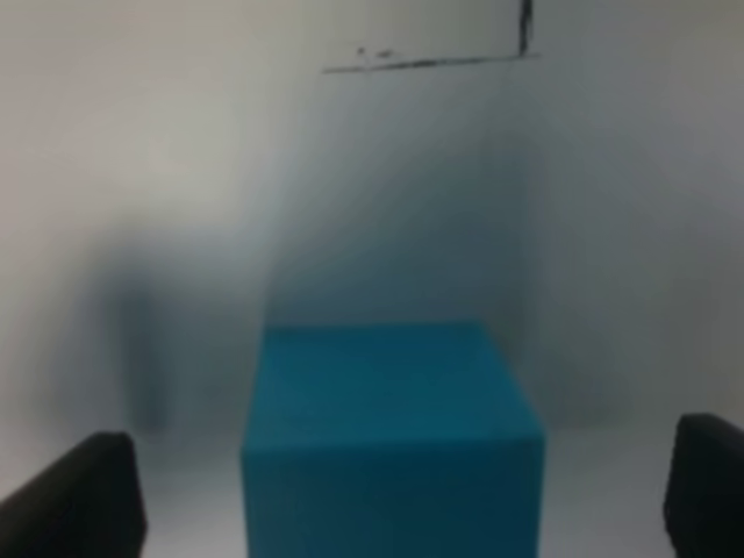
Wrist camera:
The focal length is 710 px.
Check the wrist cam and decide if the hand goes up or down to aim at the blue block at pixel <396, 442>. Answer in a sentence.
In the camera picture, the vertical way to aim at the blue block at pixel <396, 442> is up.
